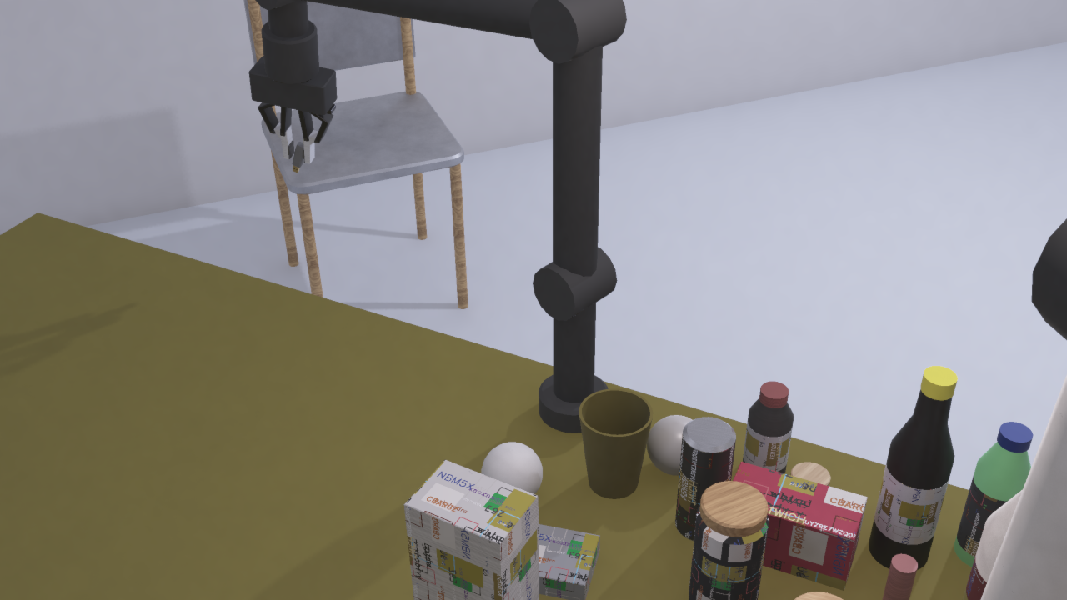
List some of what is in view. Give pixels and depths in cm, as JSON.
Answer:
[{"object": "jar", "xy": [728, 542], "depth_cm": 104.0}]

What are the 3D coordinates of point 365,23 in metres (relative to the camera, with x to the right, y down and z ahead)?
(-0.433, -0.712, 2.957)

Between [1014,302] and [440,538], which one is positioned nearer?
[440,538]

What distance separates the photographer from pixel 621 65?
3.831m

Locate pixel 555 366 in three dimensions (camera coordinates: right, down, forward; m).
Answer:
(0.025, 0.076, 1.325)

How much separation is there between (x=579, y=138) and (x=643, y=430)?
0.310 m

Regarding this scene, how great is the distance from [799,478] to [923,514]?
12.4 cm

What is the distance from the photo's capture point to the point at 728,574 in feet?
3.484

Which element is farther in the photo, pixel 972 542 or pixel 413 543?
pixel 972 542

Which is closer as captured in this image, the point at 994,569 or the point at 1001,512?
the point at 994,569

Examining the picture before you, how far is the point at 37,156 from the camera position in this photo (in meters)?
3.281

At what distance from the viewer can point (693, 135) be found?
12.774ft

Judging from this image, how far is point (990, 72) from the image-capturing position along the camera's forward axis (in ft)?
14.071

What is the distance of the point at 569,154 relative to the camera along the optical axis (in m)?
1.155

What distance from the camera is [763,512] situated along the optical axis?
1.044 meters

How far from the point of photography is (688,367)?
9.342 feet

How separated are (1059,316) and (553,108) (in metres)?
0.615

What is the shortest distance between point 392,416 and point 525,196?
2.241 meters
